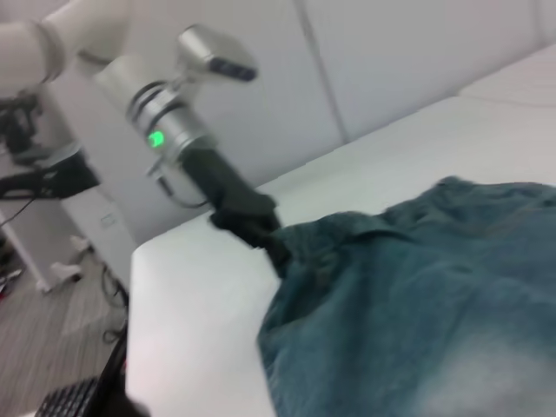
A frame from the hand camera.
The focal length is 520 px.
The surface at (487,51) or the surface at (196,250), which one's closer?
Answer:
the surface at (196,250)
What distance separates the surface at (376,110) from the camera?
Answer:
34.9 inches
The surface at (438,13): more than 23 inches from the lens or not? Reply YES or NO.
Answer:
YES
